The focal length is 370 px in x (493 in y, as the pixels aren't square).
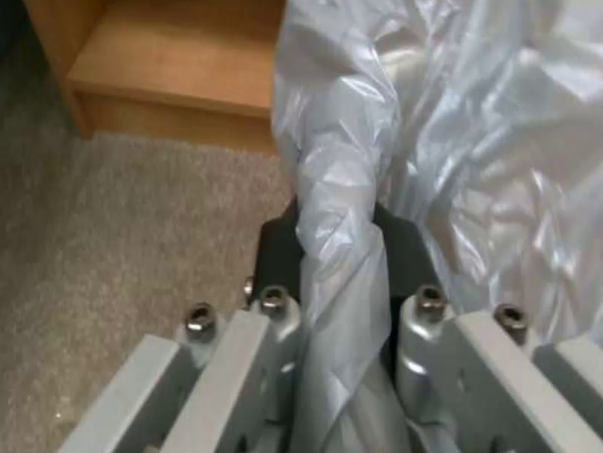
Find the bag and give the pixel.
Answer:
[465, 124]

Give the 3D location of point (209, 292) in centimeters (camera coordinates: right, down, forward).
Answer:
(-9.2, 4.9, 37.4)

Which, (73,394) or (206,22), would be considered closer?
(73,394)

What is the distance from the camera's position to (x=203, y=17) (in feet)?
1.482

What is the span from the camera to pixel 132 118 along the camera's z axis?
43.3 centimetres

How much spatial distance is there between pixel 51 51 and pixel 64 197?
0.377 feet

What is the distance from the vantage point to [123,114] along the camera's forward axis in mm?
430

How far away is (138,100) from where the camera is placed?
0.417 m

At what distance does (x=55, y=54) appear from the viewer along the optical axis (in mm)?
380

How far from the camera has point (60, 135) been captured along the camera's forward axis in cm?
43.6

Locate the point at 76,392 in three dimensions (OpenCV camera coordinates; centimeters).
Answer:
(-19.5, 10.8, 32.4)

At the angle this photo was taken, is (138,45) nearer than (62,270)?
No

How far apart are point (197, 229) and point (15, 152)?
0.227m

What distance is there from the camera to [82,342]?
34.1 centimetres

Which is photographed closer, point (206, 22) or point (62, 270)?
point (62, 270)

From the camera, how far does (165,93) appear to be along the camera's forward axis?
0.401 meters

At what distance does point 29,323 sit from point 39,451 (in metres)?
0.090

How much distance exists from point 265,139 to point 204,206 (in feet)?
0.301
